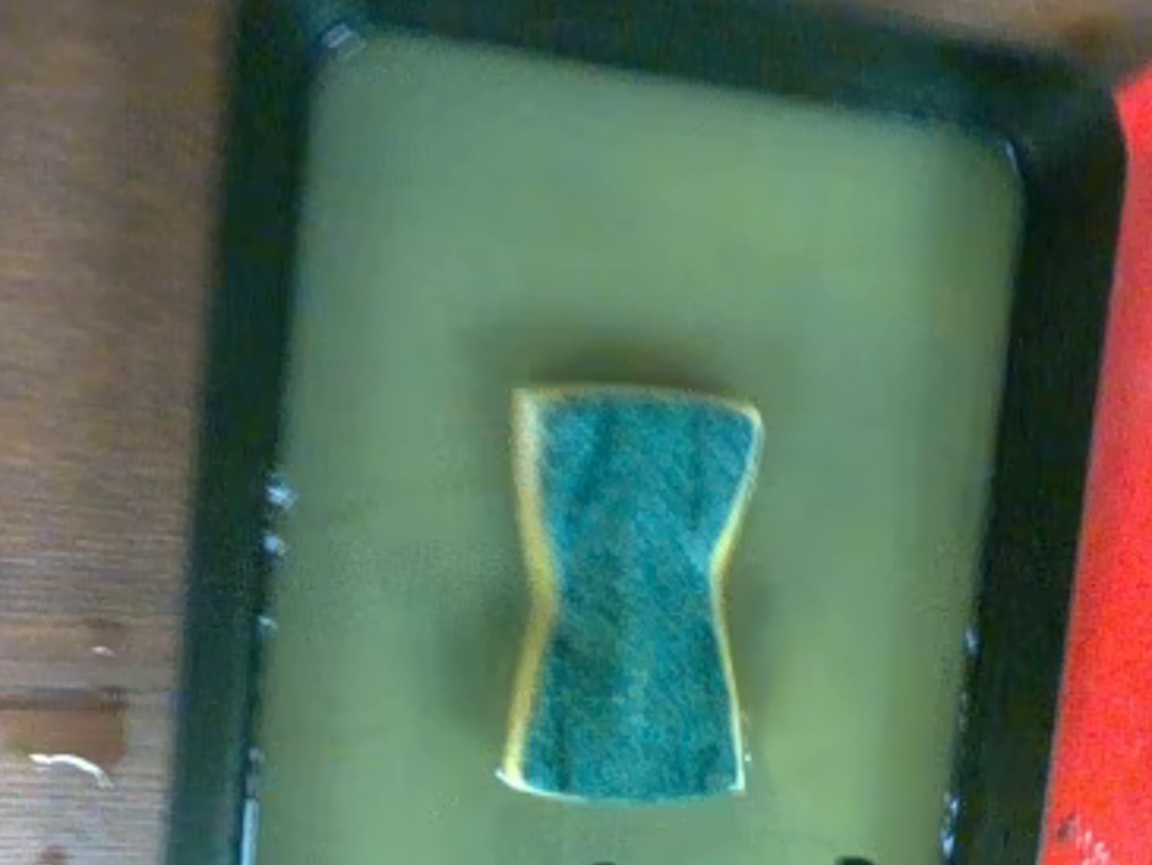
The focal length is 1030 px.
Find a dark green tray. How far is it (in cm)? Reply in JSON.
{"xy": [749, 42], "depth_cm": 23.3}
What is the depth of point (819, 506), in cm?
26.0
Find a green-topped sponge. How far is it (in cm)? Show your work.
Location: (639, 459)
Endpoints: (626, 801), (636, 391)
Apparent size = √((636 − 626)² + (801 − 391)²) = 410 px
Actual size ≈ 9.2 cm
Distance = focal length × actual size ÷ apparent size = 1030 × 9.2 ÷ 410 = 23.1 cm
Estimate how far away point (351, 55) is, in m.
0.233
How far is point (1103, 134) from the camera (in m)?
0.227
